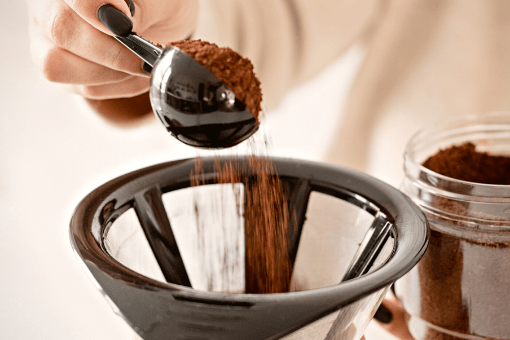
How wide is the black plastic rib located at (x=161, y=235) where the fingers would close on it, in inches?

The span of the black plastic rib located at (x=161, y=235) from edge to edge is 0.4 in.

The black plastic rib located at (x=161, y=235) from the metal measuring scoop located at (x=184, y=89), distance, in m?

In the real scene, the black plastic rib located at (x=161, y=235) and the metal measuring scoop located at (x=184, y=89) are separated by 0.074 m, point to point.

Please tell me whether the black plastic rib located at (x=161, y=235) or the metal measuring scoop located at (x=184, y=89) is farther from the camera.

Between the black plastic rib located at (x=161, y=235) and the metal measuring scoop located at (x=184, y=89), the greater distance from the camera belongs to the black plastic rib.

